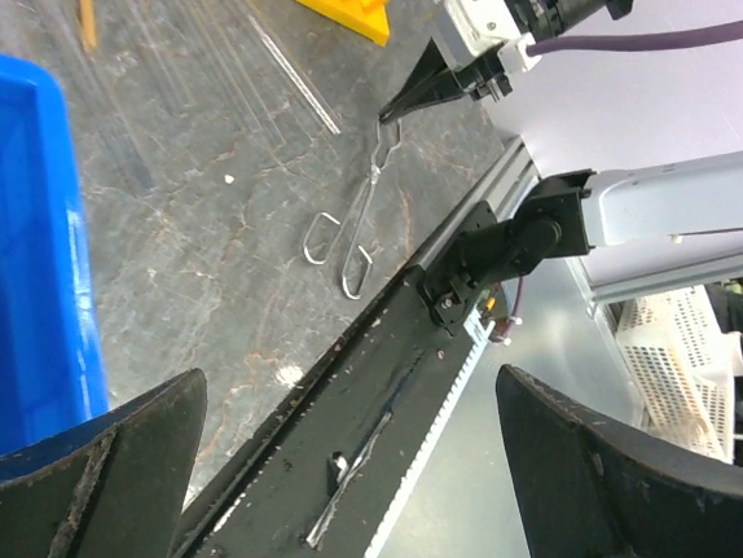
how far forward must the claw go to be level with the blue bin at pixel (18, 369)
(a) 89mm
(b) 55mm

(b)

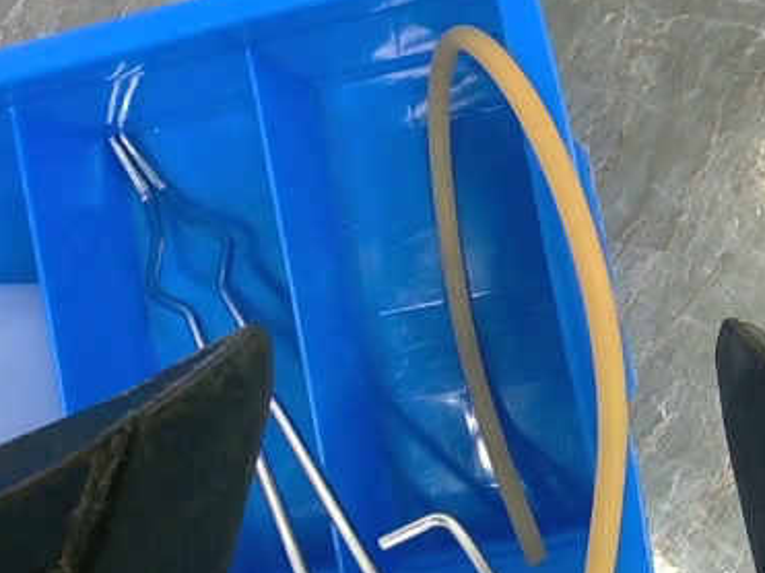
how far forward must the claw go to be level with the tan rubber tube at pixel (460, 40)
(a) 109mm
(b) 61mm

(a)

